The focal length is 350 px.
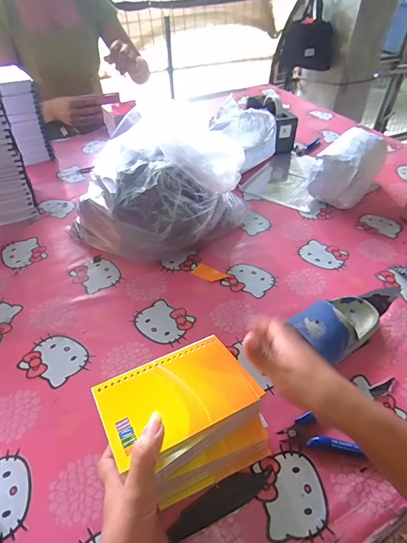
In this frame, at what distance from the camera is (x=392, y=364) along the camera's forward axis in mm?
478

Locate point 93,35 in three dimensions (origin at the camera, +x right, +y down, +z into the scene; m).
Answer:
(-0.384, -0.820, 1.224)

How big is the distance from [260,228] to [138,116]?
344 mm

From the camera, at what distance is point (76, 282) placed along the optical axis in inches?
23.15

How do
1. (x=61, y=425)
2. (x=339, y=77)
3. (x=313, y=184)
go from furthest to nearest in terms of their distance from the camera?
(x=339, y=77) > (x=313, y=184) > (x=61, y=425)

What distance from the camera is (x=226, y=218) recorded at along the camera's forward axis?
66.0 cm

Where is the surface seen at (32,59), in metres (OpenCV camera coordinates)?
(-0.562, -0.694, 1.152)

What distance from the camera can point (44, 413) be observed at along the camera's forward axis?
0.428 meters

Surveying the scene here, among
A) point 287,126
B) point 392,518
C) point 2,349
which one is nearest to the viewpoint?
point 392,518

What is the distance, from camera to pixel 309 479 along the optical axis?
37.5 cm

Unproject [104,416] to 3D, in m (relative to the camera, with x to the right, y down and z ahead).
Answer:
(-0.086, 0.127, 0.308)

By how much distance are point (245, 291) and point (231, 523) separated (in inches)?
12.45

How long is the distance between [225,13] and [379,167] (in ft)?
4.786

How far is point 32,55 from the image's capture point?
3.775 ft

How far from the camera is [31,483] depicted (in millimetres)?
373

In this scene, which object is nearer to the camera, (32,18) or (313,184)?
(313,184)

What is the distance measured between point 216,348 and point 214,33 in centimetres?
192.9

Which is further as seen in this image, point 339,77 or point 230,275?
point 339,77

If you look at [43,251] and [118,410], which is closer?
[118,410]

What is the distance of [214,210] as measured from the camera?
0.607 meters

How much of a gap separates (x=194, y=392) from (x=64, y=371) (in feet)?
0.748

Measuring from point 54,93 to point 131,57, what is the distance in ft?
1.294

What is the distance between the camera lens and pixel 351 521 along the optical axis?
0.346m
